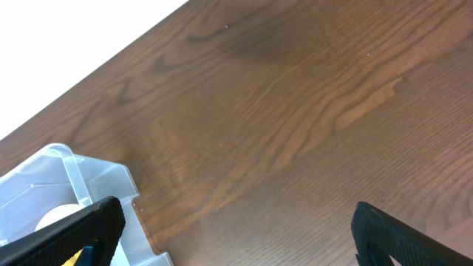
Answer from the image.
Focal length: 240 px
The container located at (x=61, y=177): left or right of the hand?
left
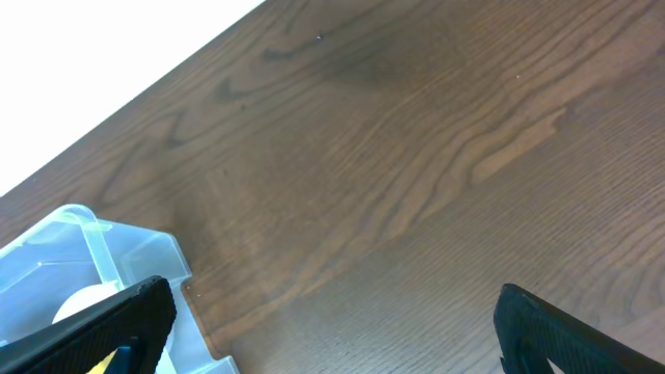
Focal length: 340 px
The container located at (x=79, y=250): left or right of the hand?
left
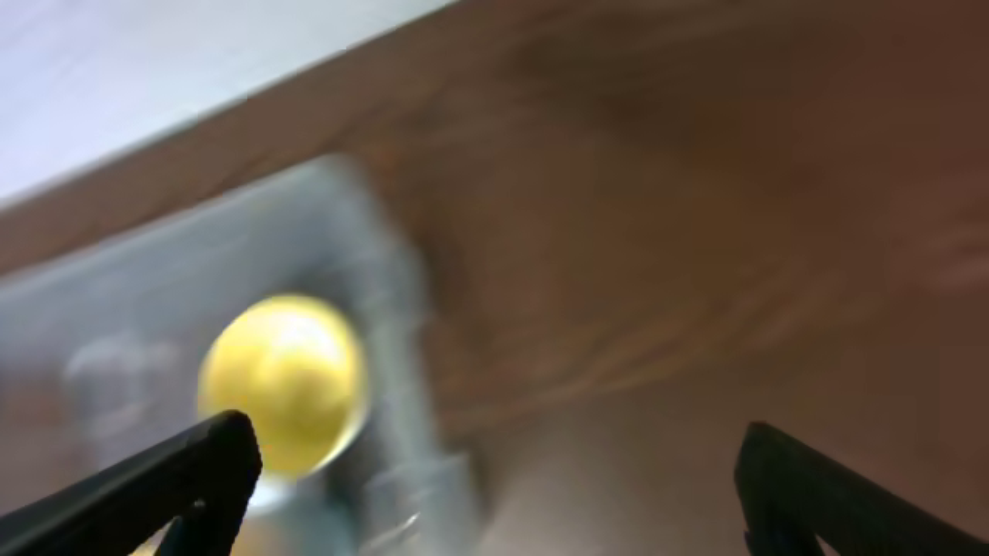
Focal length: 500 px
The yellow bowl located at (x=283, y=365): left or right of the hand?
left
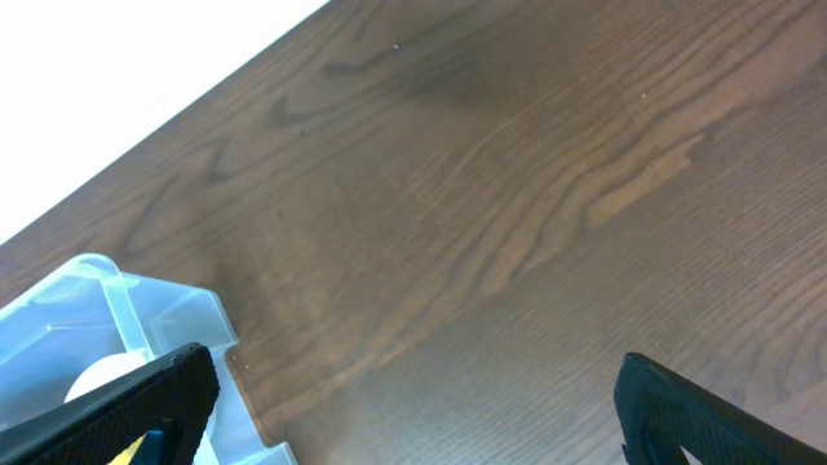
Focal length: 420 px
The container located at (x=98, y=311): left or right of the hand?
left
